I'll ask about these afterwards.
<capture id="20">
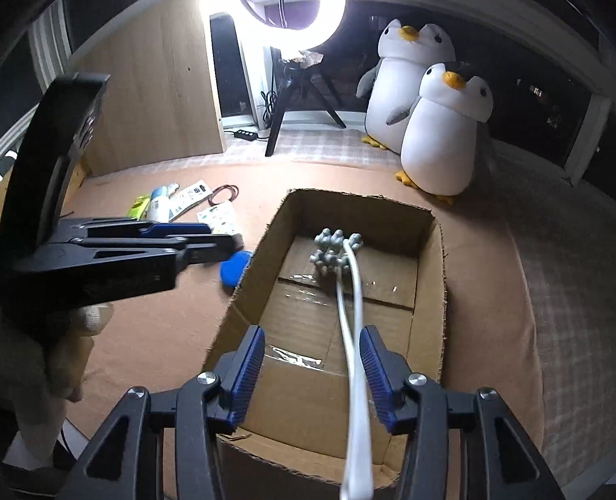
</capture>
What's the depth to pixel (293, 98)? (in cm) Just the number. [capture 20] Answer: 53.6
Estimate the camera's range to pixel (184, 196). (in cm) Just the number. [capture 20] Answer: 39.5
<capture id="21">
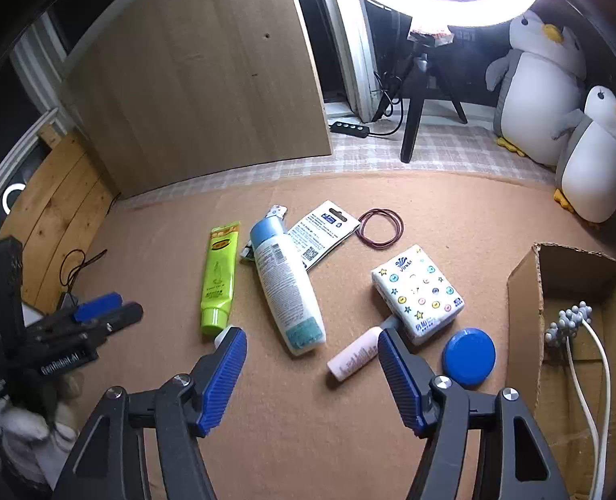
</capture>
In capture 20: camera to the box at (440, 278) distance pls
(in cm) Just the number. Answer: 20.0
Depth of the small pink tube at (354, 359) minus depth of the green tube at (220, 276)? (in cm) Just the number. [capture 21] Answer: -8.9
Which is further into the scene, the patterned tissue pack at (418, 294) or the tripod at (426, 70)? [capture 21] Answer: tripod
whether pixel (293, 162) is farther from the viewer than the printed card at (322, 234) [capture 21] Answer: yes
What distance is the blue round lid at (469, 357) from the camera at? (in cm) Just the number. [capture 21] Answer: 15.9
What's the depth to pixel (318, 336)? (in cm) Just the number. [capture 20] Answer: 23.4
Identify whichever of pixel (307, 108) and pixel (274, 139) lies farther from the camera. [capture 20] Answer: pixel (307, 108)
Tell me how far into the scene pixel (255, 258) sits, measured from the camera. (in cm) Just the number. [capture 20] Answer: 22.7
